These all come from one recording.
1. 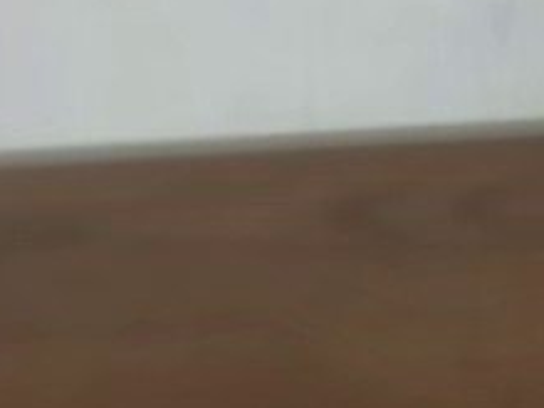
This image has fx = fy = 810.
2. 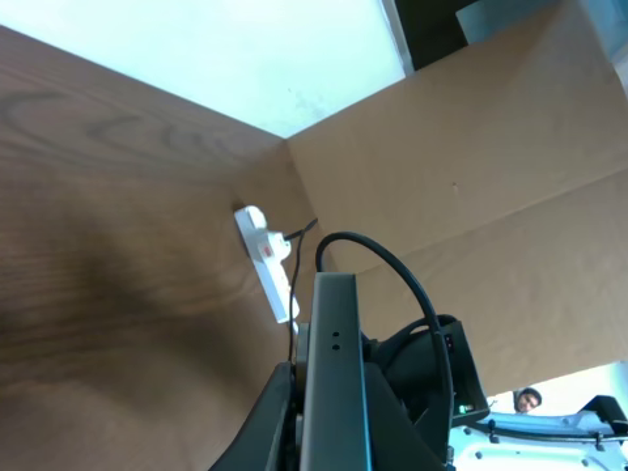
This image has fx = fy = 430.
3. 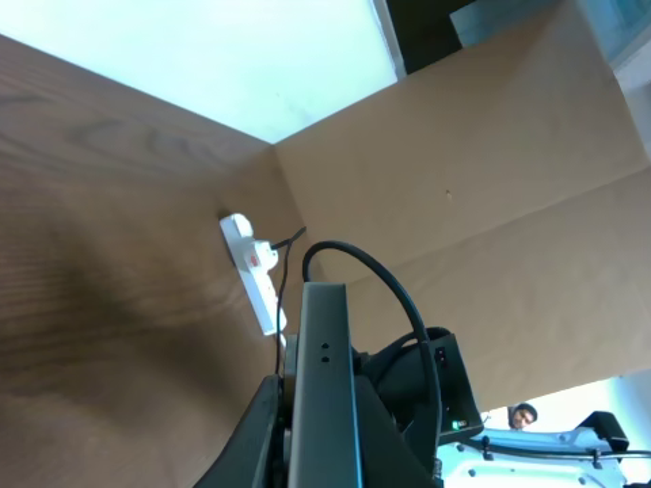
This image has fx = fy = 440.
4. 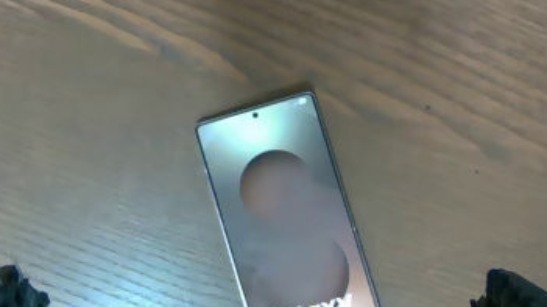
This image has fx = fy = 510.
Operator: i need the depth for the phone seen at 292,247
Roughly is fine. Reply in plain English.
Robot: Looking through the camera, the phone seen at 292,247 is about 12 inches away.
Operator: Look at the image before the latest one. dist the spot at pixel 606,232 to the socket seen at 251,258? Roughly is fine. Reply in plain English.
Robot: The 3D distance between the spot at pixel 606,232 and the socket seen at 251,258 comes to 30 inches.
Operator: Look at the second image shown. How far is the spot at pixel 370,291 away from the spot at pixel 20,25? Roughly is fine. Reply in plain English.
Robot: A straight line from the spot at pixel 370,291 to the spot at pixel 20,25 would be 34 inches long.
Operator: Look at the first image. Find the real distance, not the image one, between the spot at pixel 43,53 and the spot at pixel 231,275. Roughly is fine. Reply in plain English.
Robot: The 3D distance between the spot at pixel 43,53 and the spot at pixel 231,275 comes to 9 inches.
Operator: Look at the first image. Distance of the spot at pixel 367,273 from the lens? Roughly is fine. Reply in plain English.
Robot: Judging by eye, the spot at pixel 367,273 is 19 inches from the camera.
